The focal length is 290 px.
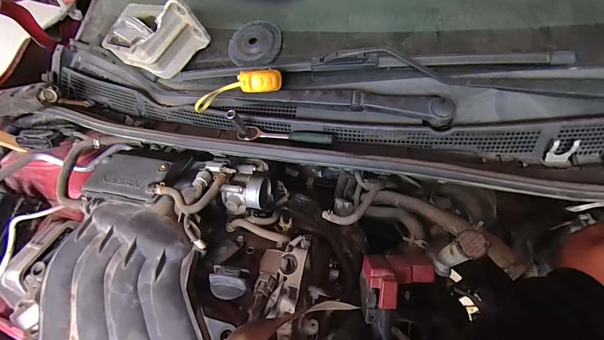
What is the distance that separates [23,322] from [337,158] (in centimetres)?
55.6

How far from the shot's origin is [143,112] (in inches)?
22.22

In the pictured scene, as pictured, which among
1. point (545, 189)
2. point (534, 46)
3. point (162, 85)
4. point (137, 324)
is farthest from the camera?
point (162, 85)

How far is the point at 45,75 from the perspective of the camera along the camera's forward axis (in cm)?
66.0

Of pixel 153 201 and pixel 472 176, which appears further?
pixel 153 201

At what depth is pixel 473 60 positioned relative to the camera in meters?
0.444

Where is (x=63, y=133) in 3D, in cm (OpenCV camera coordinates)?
(-49.7, -7.5, 61.3)

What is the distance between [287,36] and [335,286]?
455 millimetres

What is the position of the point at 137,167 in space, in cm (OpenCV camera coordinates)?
(-28.7, -0.4, 51.5)

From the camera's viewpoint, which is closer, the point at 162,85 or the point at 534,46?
the point at 534,46

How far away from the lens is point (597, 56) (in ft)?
1.414

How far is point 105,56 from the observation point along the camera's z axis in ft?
1.954

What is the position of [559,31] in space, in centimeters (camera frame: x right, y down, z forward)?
(39.6, -21.3, 45.3)

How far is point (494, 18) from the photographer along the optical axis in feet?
1.552

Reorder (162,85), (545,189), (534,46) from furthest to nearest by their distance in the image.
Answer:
(162,85) > (534,46) > (545,189)

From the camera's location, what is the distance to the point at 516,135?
1.337 ft

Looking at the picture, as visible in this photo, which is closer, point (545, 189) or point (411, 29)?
point (545, 189)

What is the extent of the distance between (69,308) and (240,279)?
246mm

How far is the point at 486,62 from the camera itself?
0.443 metres

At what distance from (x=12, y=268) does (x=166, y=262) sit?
35.8 centimetres

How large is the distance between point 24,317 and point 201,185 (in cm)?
34.6

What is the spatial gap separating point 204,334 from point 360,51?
452mm

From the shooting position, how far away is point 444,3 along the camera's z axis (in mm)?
502
